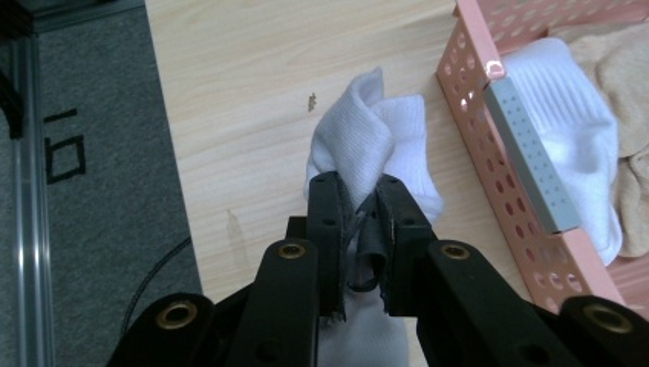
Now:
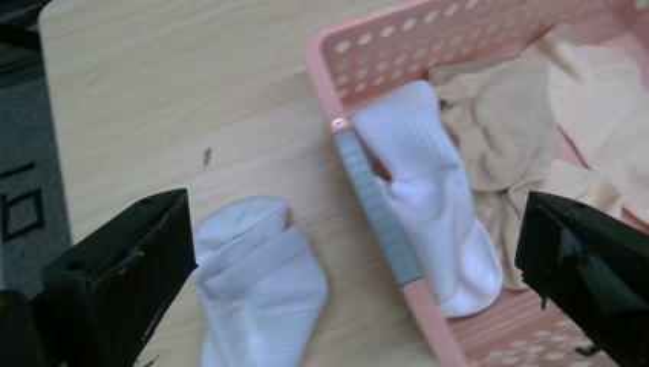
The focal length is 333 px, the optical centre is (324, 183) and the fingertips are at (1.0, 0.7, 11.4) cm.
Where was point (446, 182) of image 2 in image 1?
[595, 138]
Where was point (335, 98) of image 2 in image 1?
[491, 42]
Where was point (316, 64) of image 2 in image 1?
[470, 6]
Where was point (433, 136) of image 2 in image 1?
[585, 92]
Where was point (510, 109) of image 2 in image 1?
[640, 75]
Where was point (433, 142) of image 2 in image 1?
[584, 98]
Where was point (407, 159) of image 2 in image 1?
[550, 114]
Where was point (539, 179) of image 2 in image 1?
out of view
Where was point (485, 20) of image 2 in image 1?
out of view
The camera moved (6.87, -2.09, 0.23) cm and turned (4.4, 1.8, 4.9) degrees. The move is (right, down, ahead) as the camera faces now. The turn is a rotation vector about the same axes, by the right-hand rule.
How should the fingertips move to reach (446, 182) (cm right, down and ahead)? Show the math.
Match in image 1: (595, 138)
Lens distortion: small
Without the rotation = (595, 138) rotated by (-4.4, -1.8, -4.9) degrees = (572, 143)
Disparity in x = 572 − 446 = 126 px
Pixels from centre = 572 − 324 = 248 px
Depth = (focal length × move right − pixels from centre × move ahead) ÷ disparity = (333 × 6.87 − 248 × 0.23) ÷ 126 = (2287.71 − 57.04) ÷ 126 = 2230.67 ÷ 126 = 17.7 cm
Right of the camera = (x − centre x) × depth ÷ focal length = (446 − 324) × 17.7 ÷ 333 = 6.5 cm
Down from the camera = (y − centre y) × depth ÷ focal length = (182 − 183) × 17.7 ÷ 333 = -0.1 cm
From the fingertips = (right, down, depth) − fingertips = (6.5, -0.1, 17.7) − (1.0, 0.7, 11.4) = (5.5, -0.8, 6.3) cm
If I closed now, would that point be between the fingertips? no
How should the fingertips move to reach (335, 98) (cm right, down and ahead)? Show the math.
Match in image 1: (491, 42)
Lens distortion: small
Without the rotation = (491, 42) rotated by (-4.4, -1.8, -4.9) degrees = (462, 60)
Disparity in x = 462 − 335 = 127 px
Pixels from centre = 462 − 324 = 138 px
Depth = (focal length × move right − pixels from centre × move ahead) ÷ disparity = (333 × 6.87 − 138 × 0.23) ÷ 127 = (2287.71 − 31.74) ÷ 127 = 2255.97 ÷ 127 = 17.8 cm
Right of the camera = (x − centre x) × depth ÷ focal length = (335 − 324) × 17.8 ÷ 333 = 0.6 cm
Down from the camera = (y − centre y) × depth ÷ focal length = (98 − 183) × 17.8 ÷ 333 = -4.5 cm
From the fingertips = (right, down, depth) − fingertips = (0.6, -4.5, 17.8) − (1.0, 0.7, 11.4) = (-0.4, -5.2, 6.4) cm
If I closed now, would that point be between the fingertips? no
